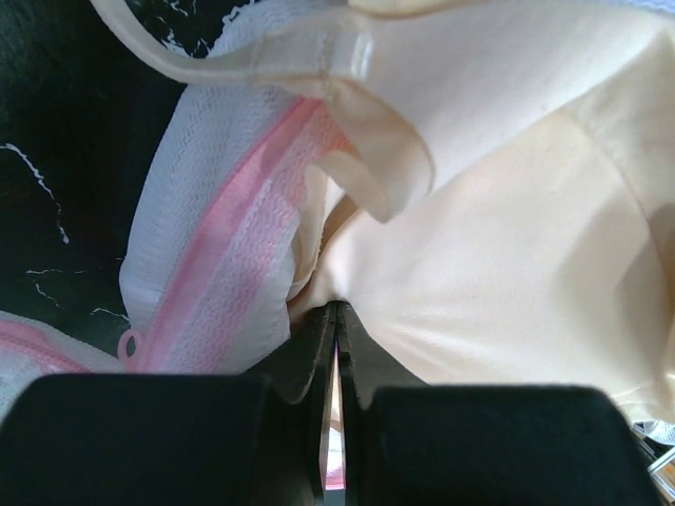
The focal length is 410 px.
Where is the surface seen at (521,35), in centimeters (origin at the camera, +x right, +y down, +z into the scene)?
(4.3, -5.2, 9.6)

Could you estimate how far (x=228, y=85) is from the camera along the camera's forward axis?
8.7cm

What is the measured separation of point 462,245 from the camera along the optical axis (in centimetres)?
13.6

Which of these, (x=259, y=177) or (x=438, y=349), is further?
(x=438, y=349)

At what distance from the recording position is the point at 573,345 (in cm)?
18.0

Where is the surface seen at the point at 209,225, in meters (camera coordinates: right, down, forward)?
(-0.029, -0.007, 0.092)

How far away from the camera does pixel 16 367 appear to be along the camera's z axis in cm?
10.7

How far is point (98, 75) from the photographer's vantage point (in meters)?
0.080

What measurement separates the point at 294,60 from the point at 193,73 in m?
0.021

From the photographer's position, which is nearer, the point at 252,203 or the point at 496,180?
the point at 252,203

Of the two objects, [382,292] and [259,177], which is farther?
[382,292]

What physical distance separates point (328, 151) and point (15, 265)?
7.7cm

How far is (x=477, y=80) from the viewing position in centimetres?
9.7

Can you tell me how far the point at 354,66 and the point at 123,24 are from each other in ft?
0.150

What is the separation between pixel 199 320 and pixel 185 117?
4.6 cm

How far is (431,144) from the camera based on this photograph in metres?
0.100

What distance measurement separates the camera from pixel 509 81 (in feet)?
0.327

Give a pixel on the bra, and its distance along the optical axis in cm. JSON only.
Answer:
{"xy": [496, 263], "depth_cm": 14.5}

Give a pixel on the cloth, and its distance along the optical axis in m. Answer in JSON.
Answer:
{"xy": [364, 274], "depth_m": 0.130}
